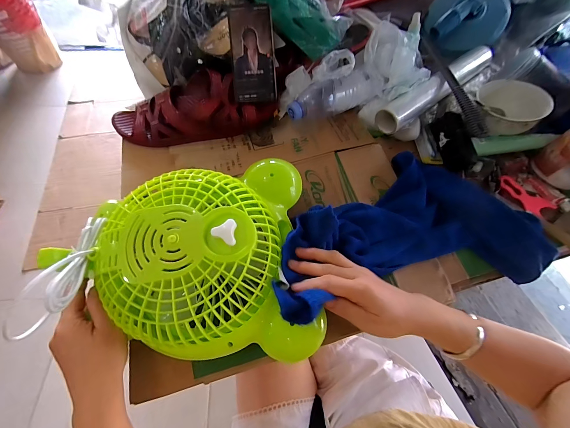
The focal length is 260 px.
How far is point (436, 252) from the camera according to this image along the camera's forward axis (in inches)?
15.19

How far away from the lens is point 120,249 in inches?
9.94

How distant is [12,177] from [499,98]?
2057 millimetres

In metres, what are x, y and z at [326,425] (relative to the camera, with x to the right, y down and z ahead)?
(0.068, 0.343, 0.419)

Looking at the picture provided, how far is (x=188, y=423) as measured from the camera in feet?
2.86

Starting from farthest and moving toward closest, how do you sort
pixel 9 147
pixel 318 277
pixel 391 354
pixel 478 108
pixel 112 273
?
pixel 9 147, pixel 391 354, pixel 478 108, pixel 318 277, pixel 112 273

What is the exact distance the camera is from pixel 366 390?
44.2 centimetres

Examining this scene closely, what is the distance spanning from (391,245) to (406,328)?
12.2 centimetres

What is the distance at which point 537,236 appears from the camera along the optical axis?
37.1 cm

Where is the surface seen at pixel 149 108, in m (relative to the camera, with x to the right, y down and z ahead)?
(-0.242, -0.189, 0.461)

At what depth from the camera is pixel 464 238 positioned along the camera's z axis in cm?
39.4

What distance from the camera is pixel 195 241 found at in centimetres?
25.2

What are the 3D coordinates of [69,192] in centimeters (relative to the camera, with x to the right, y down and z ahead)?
(-106.5, -10.5, 127.6)

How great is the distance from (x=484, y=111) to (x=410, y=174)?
17.2 centimetres

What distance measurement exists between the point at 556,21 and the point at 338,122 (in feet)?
1.67

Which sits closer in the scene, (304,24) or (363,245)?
(363,245)

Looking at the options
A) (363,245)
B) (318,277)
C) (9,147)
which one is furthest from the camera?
(9,147)

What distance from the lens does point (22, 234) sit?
3.868 ft

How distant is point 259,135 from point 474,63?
0.46 m

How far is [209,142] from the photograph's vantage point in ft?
1.61

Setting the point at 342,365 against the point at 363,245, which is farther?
the point at 342,365

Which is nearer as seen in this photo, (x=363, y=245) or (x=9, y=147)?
(x=363, y=245)

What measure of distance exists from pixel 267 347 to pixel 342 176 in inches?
11.19
